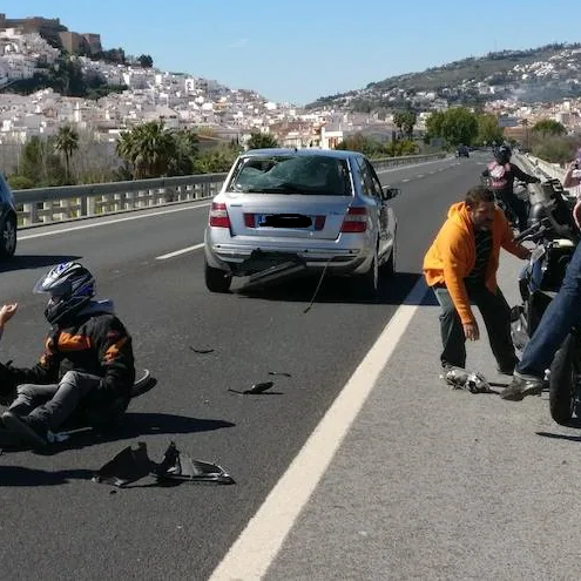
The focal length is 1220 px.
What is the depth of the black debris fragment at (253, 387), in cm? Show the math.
Endpoints: (227, 391), (274, 381)
Physical size ~ 31.2 cm
Size in pixels = sqrt((274 - 227)**2 + (391 - 381)**2) = 48 px
Depth = focal length * physical size / size in pixels = 1220 * 31.2 / 48 = 793.0 cm
